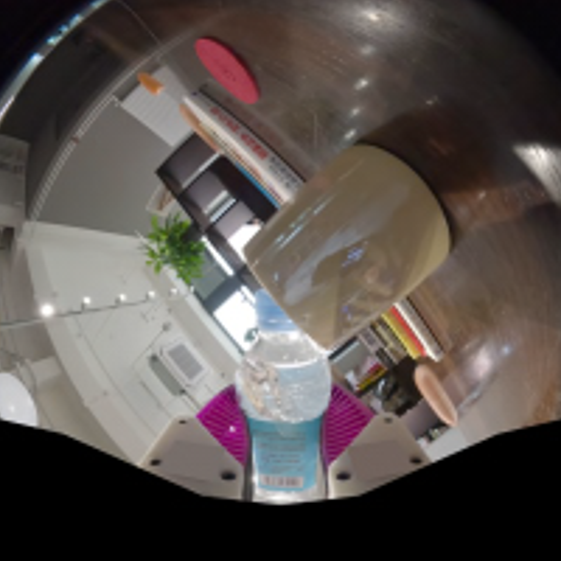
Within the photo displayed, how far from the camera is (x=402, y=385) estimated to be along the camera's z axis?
1.414 m

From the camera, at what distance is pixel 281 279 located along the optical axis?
0.429 feet

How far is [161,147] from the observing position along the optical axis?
3219 millimetres

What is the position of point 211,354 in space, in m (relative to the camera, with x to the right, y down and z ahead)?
(-1.750, 1.887, 5.889)

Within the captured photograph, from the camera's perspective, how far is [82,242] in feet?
11.331

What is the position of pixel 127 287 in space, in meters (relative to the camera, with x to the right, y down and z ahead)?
(-3.488, 0.152, 4.820)

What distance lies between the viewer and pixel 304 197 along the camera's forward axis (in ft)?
0.449

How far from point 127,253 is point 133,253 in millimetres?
209

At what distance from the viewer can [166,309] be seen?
229.62 inches

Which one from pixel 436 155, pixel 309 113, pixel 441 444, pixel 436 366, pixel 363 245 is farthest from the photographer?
pixel 441 444

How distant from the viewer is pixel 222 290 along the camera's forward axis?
6.398 m

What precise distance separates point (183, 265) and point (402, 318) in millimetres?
1728

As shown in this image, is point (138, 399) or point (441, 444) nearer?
point (441, 444)

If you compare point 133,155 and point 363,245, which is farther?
point 133,155

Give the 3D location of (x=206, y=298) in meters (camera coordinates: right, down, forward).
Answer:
(-2.031, 0.494, 6.498)

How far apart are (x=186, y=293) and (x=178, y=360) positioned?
305.4 cm

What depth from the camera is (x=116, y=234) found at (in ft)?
13.597

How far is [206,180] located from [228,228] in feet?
1.332

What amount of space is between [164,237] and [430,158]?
6.295ft

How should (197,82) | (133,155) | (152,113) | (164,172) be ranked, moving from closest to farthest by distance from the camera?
(197,82) → (164,172) → (152,113) → (133,155)

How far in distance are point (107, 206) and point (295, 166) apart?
447.7cm

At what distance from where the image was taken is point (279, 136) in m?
0.239
